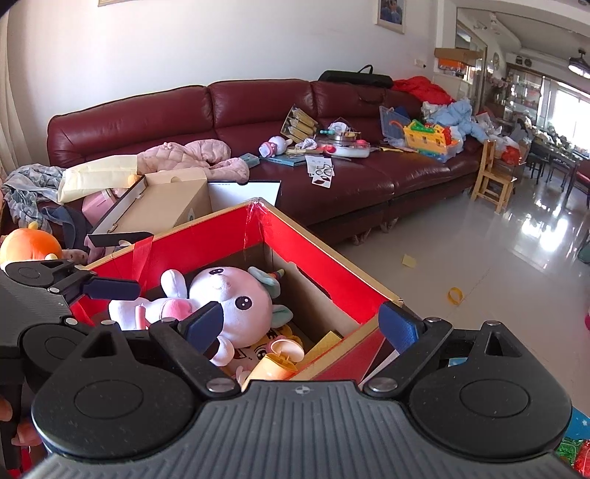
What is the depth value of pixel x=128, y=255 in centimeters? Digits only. 31.5
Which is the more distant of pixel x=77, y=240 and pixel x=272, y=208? pixel x=77, y=240
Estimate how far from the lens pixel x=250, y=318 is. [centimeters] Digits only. 34.2
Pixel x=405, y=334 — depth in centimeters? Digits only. 10.1
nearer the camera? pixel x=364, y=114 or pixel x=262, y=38 pixel x=262, y=38
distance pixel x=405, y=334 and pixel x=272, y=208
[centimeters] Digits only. 31.3
